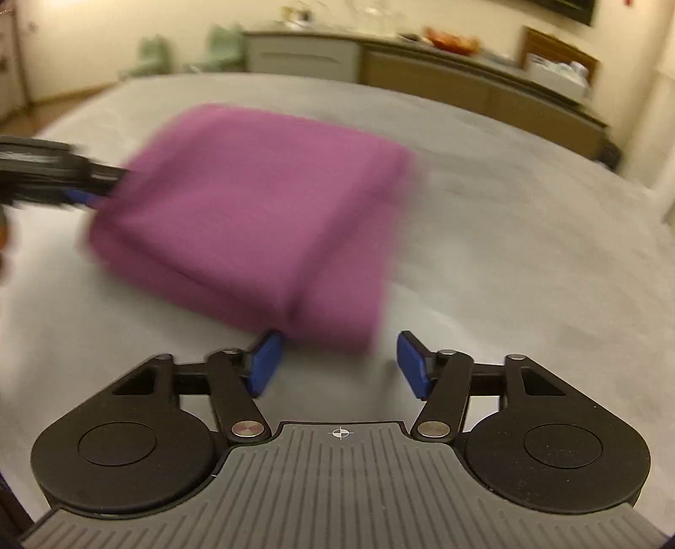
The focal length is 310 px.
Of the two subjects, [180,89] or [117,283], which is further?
[180,89]

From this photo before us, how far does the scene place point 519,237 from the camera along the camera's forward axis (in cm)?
25.7

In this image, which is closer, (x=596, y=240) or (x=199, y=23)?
(x=596, y=240)

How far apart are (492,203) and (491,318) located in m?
0.145

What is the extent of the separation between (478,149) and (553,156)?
0.170 m

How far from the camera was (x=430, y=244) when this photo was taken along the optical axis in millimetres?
239

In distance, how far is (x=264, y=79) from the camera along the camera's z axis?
52.7 cm

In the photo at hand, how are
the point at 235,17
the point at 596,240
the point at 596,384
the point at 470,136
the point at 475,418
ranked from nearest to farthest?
the point at 475,418 < the point at 596,384 < the point at 596,240 < the point at 470,136 < the point at 235,17

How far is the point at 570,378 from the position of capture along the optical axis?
0.539ft

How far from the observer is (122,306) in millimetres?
175

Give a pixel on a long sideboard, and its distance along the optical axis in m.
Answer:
(422,72), 1.108 m

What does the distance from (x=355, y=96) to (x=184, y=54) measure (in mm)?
2071

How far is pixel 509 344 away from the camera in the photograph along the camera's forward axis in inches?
7.19

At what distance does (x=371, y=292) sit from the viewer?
141mm

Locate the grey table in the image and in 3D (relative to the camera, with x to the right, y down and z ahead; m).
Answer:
(527,262), at (0.156, -0.005, 0.236)

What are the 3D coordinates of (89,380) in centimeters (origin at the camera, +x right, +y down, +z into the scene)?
(-16.2, 7.0, 13.7)

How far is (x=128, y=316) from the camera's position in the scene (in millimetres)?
171

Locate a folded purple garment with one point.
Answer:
(253, 211)

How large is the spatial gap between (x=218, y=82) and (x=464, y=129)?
48.4cm

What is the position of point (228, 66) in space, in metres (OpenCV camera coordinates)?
(-0.683, -1.176, 1.448)
